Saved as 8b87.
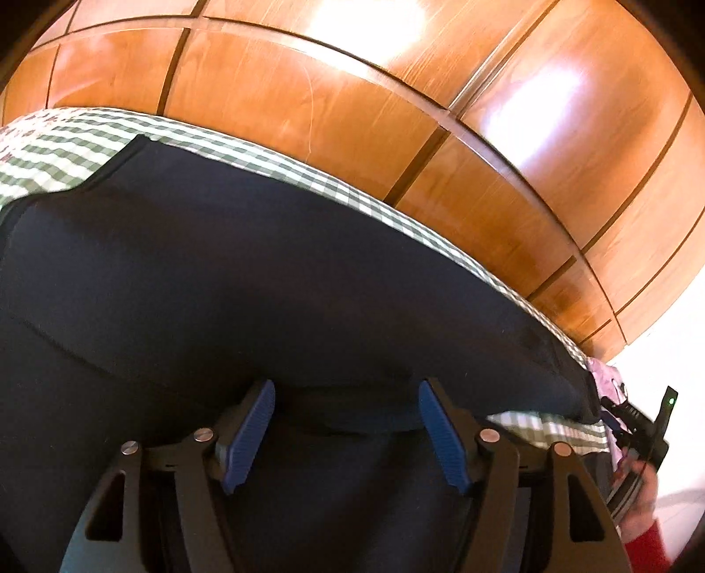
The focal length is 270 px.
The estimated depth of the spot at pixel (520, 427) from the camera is 7.5 in.
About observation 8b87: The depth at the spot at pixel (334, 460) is 4.5 in.
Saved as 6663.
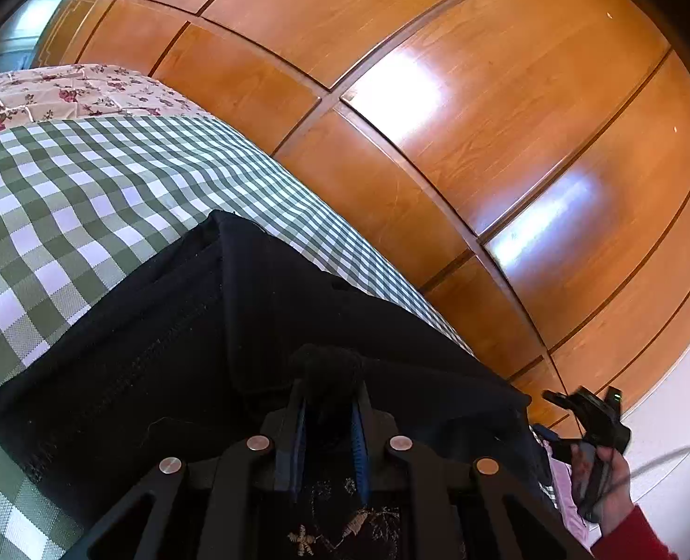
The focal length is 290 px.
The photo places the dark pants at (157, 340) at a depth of 3.8 in.
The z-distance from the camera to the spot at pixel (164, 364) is 3.7 in.
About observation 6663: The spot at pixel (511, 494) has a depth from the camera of 1.9 in.
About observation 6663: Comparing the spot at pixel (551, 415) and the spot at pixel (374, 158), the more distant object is the spot at pixel (551, 415).
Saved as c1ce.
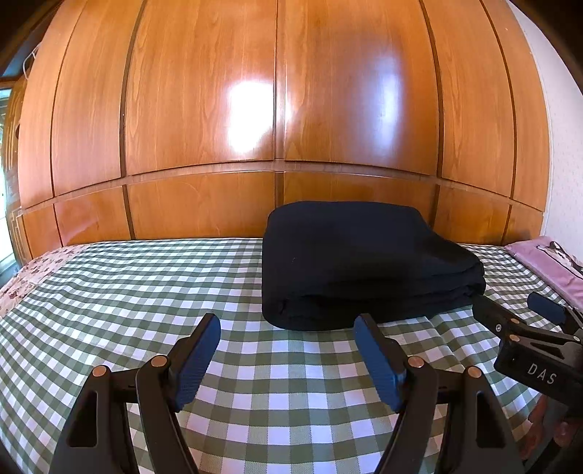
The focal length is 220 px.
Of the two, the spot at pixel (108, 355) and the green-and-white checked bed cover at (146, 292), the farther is the green-and-white checked bed cover at (146, 292).
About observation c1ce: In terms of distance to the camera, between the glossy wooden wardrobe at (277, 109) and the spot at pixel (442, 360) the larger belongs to the glossy wooden wardrobe at (277, 109).
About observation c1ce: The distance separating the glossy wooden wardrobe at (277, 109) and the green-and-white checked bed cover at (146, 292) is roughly 15.2 in.
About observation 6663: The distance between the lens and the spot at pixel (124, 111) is 7.8 in.
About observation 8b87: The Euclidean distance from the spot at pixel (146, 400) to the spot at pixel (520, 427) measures 10.6 in.
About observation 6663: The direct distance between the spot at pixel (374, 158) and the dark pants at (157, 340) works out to 17.6 in.
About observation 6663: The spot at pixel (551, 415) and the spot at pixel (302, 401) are 38.6 in apart.
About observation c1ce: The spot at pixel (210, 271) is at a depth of 12.1 in.
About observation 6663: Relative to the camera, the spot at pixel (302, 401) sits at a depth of 3.7 in.
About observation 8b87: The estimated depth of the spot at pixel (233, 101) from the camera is 10.0 in.
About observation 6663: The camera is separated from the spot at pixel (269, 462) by 2.5 in.
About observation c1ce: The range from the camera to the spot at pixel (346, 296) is 7.9 in.
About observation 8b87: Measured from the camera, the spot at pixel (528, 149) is 10.7 in away.
